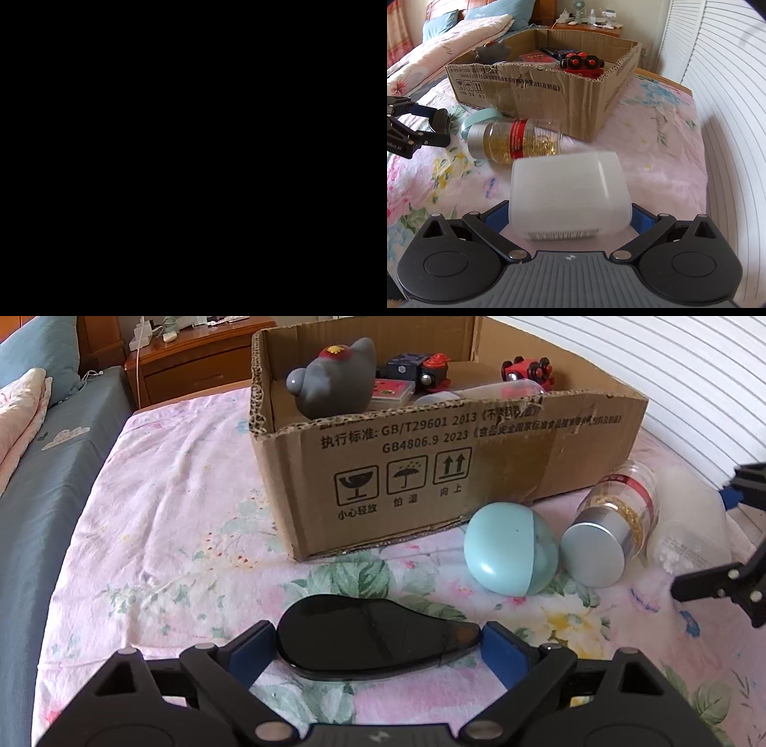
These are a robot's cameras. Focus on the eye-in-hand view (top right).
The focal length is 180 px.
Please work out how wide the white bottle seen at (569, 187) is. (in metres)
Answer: It measures about 0.083 metres.
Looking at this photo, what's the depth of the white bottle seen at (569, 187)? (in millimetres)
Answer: Looks like 122 millimetres.
